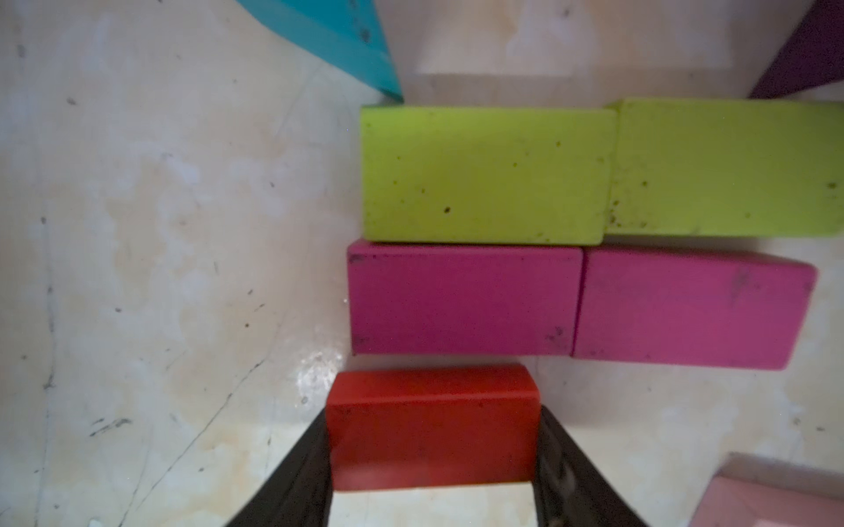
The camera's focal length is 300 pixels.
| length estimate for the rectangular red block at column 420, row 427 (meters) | 0.061 |
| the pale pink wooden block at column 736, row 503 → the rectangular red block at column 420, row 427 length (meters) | 0.110 |
